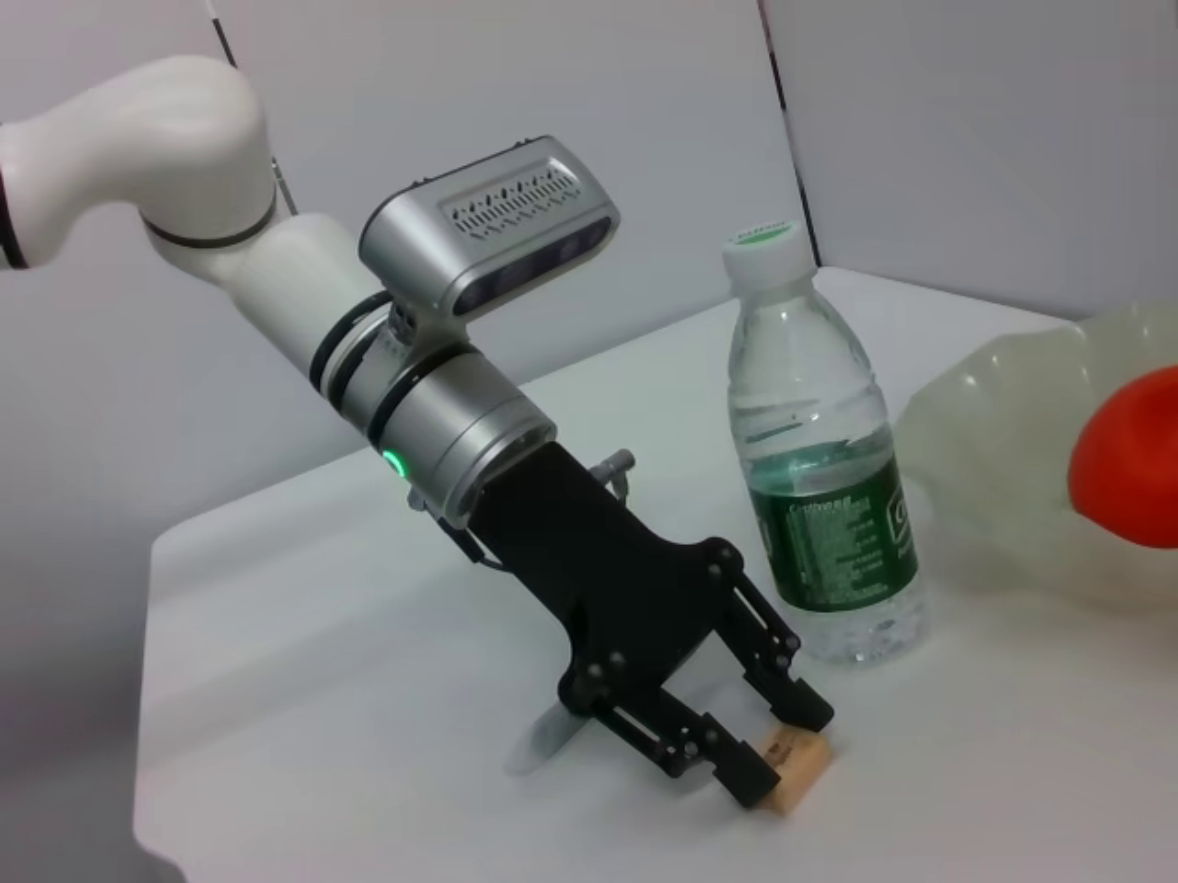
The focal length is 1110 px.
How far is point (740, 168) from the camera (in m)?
0.939
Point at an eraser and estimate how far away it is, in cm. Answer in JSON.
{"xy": [796, 762], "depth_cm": 40.0}
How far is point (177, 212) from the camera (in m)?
0.439
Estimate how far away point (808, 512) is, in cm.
42.7
